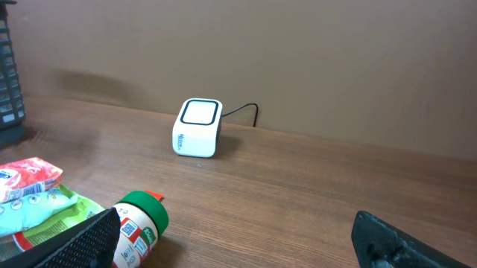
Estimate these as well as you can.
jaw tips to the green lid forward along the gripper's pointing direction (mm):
137
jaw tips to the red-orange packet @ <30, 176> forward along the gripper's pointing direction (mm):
177
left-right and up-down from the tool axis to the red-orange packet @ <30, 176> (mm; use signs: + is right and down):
-259, +103
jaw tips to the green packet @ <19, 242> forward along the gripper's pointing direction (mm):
127
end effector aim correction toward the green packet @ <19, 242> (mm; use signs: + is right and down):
-253, +160
